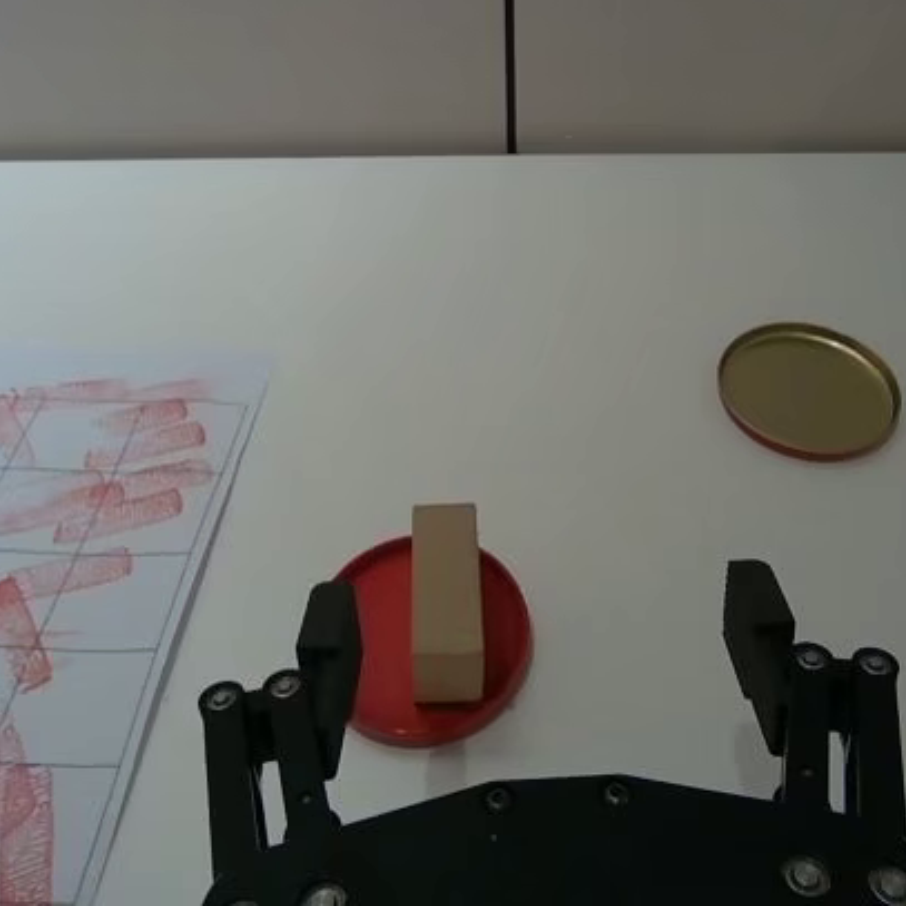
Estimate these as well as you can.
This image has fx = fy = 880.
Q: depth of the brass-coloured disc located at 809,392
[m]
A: 0.328 metres
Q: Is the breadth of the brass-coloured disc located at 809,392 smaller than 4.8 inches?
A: yes
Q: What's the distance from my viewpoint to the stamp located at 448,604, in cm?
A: 22.3 centimetres
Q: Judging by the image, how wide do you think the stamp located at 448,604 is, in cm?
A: 1.8 centimetres
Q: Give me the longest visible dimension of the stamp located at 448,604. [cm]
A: 5.3 centimetres
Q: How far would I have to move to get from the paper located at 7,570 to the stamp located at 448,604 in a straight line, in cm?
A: 15.4 centimetres
